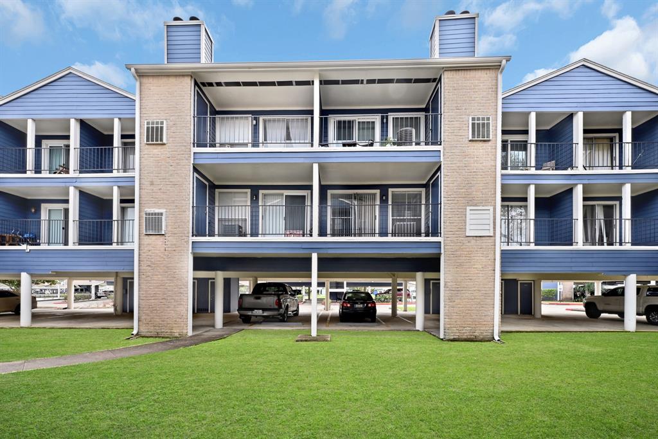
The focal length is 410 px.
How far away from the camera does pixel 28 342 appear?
1220 centimetres

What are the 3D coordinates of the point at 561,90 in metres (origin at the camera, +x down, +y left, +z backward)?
(-5.03, -9.08, -16.06)

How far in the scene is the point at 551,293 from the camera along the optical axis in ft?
124

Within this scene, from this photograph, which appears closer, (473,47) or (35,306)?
(473,47)

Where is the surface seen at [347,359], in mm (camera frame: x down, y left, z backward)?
(3367, -440, -9875)

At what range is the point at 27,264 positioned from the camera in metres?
15.6

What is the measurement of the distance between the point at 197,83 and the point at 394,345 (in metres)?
11.1

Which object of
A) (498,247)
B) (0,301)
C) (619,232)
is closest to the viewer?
(498,247)

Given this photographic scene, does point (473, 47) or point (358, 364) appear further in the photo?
point (473, 47)

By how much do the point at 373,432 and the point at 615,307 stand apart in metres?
17.9

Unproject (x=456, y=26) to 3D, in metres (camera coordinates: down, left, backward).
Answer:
(-6.92, -4.56, -14.69)

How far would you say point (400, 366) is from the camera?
30.2 ft

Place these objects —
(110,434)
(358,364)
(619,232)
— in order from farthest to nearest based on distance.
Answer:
(619,232) → (358,364) → (110,434)

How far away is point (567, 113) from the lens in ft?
53.4

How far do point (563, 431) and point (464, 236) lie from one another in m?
8.22

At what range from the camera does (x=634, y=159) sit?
55.4 ft

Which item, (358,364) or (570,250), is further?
(570,250)

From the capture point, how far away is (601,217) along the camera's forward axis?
17609 mm

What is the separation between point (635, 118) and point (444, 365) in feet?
47.0

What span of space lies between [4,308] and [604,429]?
79.6 feet

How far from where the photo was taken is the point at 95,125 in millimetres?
17797

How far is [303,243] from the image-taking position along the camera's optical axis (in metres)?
13.9

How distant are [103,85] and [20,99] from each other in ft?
11.4
